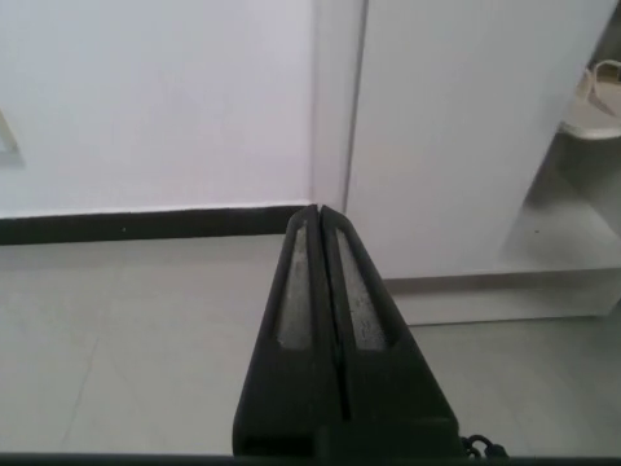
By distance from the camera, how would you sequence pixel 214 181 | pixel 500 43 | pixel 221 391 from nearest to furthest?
pixel 500 43, pixel 221 391, pixel 214 181

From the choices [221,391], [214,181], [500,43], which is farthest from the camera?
[214,181]

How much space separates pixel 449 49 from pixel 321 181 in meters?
0.271

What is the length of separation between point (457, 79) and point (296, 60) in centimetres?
27.4

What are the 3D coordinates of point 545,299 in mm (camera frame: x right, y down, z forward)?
(388, 111, 727)

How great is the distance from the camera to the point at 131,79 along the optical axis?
0.596 m

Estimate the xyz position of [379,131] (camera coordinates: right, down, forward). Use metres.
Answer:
(0.068, -0.102, 0.434)

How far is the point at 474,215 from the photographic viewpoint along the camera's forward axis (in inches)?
20.96

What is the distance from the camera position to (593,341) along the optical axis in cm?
69.6

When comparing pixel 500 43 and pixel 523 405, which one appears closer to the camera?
pixel 500 43

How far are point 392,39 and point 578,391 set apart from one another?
572 millimetres

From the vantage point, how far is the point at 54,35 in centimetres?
55.0

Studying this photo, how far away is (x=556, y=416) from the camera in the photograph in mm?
607

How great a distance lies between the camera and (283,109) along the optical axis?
2.145ft

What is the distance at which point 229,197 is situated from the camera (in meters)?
0.741

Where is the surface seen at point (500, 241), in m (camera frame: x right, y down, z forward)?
(0.245, 0.011, 0.570)

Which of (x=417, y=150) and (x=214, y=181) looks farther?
(x=214, y=181)

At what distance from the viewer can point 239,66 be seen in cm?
60.6

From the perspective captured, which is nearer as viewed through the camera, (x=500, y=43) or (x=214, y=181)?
(x=500, y=43)

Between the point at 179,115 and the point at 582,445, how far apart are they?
2.401ft

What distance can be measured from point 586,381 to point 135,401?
25.78 inches

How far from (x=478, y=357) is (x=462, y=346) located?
27 mm

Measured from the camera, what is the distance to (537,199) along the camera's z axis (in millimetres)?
707
